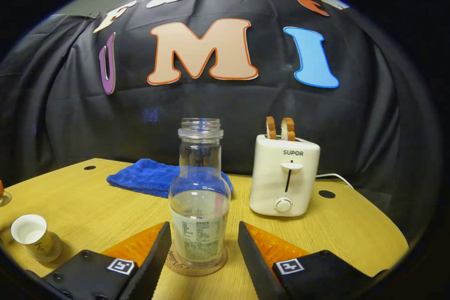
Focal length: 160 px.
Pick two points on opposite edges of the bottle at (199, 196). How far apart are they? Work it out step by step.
Physical size ≈ 5.6 cm
Edges: (169, 194), (230, 199)
Apparent size = √((230 − 169)² + (199 − 194)²) = 61 px
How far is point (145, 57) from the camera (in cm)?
46.8
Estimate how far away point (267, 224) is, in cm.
27.3
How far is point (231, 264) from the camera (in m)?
0.174
